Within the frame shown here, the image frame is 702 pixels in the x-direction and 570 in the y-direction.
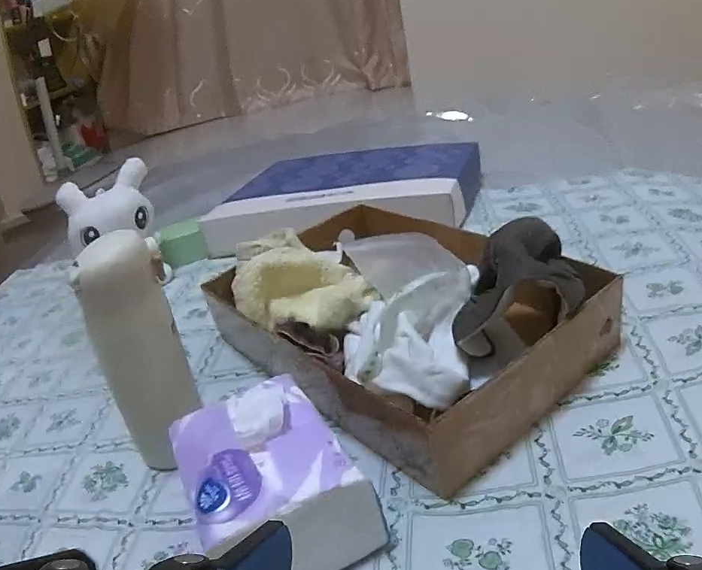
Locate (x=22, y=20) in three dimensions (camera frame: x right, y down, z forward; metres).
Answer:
(-1.250, -1.046, 1.686)

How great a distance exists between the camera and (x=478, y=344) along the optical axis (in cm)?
38.8

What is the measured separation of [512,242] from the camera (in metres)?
0.39

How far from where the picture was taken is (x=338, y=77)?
2153 millimetres

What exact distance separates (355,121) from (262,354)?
1049mm

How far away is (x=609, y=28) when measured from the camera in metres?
1.25

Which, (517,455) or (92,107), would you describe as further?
(92,107)

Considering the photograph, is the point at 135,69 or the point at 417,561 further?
the point at 135,69

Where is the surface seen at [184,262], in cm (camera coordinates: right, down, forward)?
(-24.0, -3.8, 79.3)

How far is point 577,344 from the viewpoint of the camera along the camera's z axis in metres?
0.37

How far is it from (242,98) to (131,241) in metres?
2.00

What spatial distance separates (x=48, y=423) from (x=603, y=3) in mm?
1470

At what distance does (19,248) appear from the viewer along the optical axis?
1764 mm

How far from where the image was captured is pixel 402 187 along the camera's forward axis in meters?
0.69

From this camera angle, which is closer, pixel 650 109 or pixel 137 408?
pixel 137 408

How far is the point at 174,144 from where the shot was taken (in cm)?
197.5

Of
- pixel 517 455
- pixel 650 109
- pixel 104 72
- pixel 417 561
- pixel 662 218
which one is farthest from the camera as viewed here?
pixel 104 72

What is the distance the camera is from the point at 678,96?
1186mm

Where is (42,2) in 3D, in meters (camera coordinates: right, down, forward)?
(-1.066, -1.004, 1.535)

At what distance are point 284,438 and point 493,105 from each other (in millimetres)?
1219

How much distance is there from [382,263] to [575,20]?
1158 mm

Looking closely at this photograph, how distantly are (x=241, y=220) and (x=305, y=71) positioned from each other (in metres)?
1.60

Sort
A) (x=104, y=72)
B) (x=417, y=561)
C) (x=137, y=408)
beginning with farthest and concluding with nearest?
(x=104, y=72), (x=137, y=408), (x=417, y=561)
